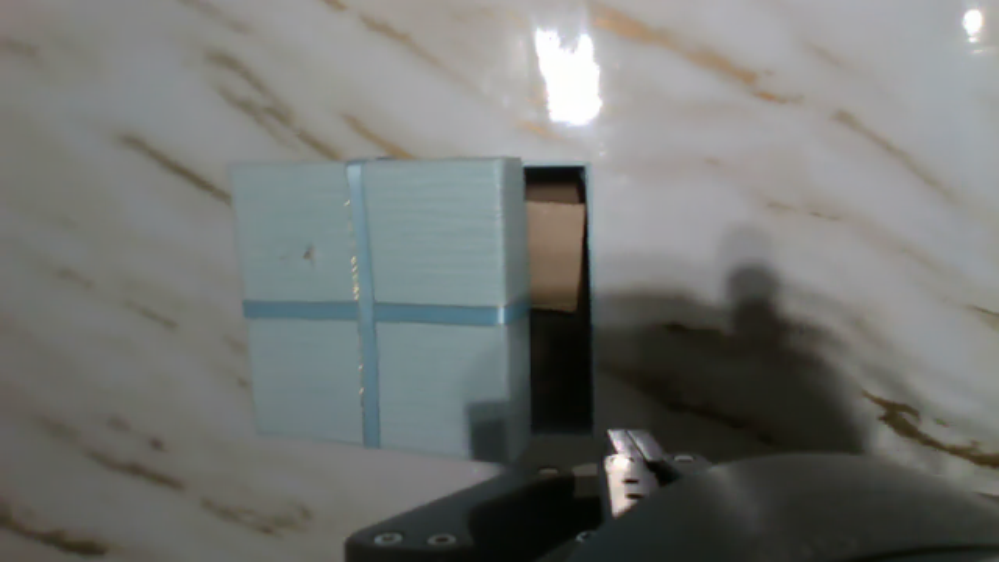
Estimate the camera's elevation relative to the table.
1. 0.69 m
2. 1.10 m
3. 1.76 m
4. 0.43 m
4. 0.43 m

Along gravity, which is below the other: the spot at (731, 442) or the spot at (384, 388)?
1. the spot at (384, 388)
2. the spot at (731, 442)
2. the spot at (731, 442)

